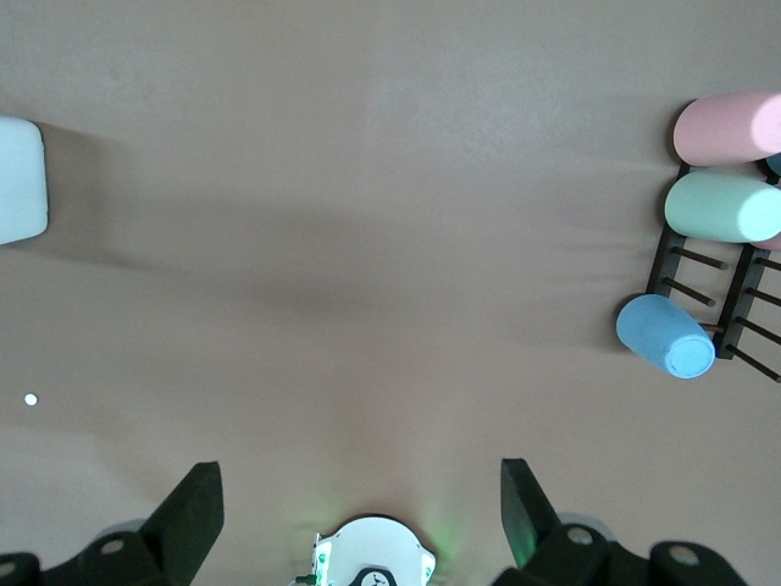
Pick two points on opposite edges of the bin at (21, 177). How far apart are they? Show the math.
Physical size ≈ 13.8 cm
Edge pixels: (24, 120), (24, 239)
Size in the image = 239 − 120 = 119 px
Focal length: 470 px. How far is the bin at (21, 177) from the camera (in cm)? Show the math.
Depth = focal length × physical size / size in the image = 470 × 13.8 / 119 = 54.5 cm
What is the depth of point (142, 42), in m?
0.543
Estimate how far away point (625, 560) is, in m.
0.102
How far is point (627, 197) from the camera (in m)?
0.576
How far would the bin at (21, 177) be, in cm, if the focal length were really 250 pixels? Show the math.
Depth = focal length × physical size / size in the image = 250 × 13.8 / 119 = 29.0 cm
